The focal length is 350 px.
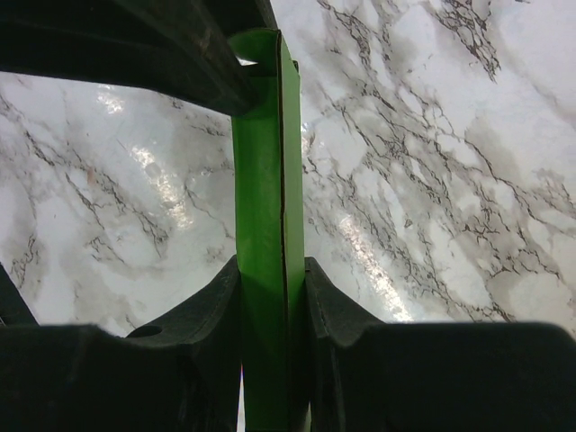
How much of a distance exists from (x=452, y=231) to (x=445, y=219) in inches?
0.42

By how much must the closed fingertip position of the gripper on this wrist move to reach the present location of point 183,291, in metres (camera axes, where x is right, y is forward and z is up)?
(-0.072, 0.108, -0.034)

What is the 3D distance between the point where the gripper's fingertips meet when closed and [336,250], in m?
0.113

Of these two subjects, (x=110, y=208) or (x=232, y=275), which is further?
(x=110, y=208)

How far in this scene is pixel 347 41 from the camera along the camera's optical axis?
0.246 m

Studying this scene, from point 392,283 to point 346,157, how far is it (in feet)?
0.319

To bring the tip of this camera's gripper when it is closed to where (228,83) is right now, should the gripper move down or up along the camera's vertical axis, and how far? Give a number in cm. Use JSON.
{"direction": "up", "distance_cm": 5.5}

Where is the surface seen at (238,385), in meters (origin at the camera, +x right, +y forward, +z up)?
(-0.016, 0.109, -0.052)

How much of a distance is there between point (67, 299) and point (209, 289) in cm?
21.0

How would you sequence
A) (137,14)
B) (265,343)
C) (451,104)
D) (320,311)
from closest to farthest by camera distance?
(137,14)
(320,311)
(265,343)
(451,104)

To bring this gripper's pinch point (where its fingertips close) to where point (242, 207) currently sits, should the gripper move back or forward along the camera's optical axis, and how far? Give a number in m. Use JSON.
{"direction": "back", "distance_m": 0.031}

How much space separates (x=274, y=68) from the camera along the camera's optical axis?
0.362 ft

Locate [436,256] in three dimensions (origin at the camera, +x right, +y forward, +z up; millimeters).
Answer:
(106, 256, -28)

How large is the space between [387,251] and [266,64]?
0.180 meters

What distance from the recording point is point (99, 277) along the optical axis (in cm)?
25.7

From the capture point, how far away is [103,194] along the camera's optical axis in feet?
0.829

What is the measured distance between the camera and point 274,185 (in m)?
0.114

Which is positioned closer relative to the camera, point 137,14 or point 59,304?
point 137,14

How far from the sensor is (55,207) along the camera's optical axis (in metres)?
0.253

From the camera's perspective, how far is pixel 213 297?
3.92 inches

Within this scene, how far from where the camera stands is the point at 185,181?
25.2 cm

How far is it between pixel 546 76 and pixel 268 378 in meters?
0.277

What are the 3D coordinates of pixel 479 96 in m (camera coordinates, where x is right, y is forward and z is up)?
(0.134, 0.249, 0.086)

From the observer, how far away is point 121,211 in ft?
0.832

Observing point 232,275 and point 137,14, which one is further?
point 232,275

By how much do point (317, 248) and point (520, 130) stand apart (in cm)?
16.8

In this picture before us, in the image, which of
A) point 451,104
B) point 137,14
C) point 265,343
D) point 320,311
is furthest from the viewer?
point 451,104
